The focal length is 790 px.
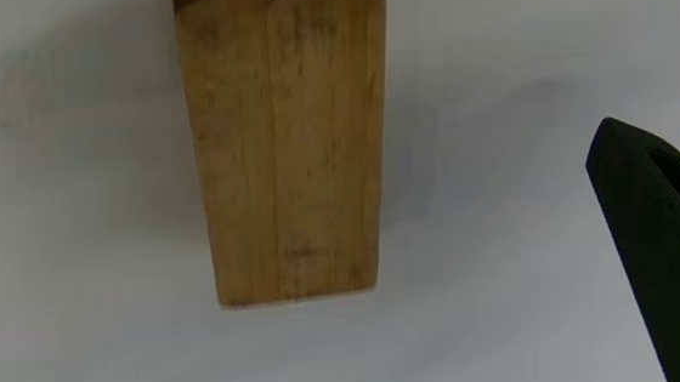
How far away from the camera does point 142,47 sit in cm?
16.5

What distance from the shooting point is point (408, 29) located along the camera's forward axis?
17.8 centimetres

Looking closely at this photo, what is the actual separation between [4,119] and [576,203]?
0.480 ft

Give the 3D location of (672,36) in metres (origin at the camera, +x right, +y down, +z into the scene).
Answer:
(0.076, -0.036, 0.196)

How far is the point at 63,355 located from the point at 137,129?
75 millimetres

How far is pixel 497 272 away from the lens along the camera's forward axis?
0.743 ft

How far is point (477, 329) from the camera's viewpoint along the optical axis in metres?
0.238

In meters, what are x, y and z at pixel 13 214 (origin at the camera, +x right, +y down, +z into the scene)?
(-0.079, 0.006, 0.179)

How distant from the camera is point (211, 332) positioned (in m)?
0.215

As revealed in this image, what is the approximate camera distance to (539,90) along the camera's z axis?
0.195 m

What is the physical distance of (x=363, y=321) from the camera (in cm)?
22.5

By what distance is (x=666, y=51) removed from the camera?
197mm

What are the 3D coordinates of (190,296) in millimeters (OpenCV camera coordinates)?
(-40, 28, 206)

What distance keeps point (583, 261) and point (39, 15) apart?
6.28 inches

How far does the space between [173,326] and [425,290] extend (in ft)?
0.231

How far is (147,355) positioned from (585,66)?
13.5 centimetres

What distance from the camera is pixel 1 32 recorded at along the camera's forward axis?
6.16 inches
